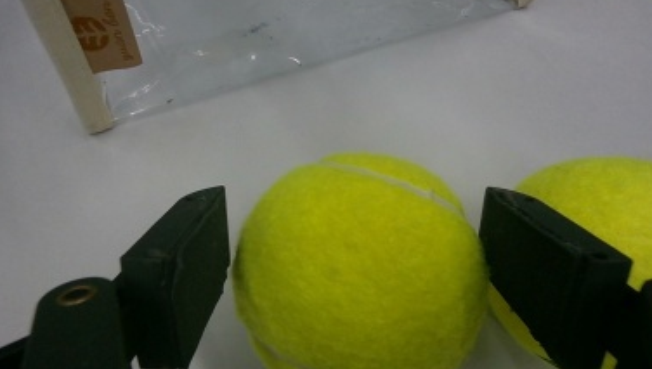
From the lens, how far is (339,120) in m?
0.172

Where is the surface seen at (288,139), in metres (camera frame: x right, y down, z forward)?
(-0.016, -0.020, 0.164)

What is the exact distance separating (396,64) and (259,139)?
0.272ft

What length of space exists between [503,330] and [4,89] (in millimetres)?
226

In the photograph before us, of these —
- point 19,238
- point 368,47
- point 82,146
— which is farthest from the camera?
point 368,47

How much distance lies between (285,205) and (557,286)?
5.4 centimetres

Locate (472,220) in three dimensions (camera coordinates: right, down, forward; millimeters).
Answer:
(59, 15, 152)

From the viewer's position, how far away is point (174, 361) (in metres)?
0.066

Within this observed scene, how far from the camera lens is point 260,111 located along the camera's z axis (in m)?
0.170

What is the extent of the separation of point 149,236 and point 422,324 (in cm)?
5.4

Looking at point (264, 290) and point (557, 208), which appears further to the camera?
point (557, 208)

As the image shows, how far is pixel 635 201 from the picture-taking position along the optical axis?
91 mm

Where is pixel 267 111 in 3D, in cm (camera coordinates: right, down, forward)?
(-2.6, -3.3, 17.1)

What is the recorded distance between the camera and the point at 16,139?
0.497ft

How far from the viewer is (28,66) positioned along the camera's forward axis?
171mm

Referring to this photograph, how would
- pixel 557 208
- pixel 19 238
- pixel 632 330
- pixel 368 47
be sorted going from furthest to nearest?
pixel 368 47, pixel 19 238, pixel 557 208, pixel 632 330

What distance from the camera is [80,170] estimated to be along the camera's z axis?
14.7 cm

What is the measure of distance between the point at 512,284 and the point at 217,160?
0.117 m

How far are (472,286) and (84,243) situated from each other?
0.130 m

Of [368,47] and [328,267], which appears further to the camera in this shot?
[368,47]

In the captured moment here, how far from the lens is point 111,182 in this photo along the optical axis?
0.480 feet

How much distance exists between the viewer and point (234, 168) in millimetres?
154

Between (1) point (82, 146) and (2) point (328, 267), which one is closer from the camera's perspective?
(2) point (328, 267)
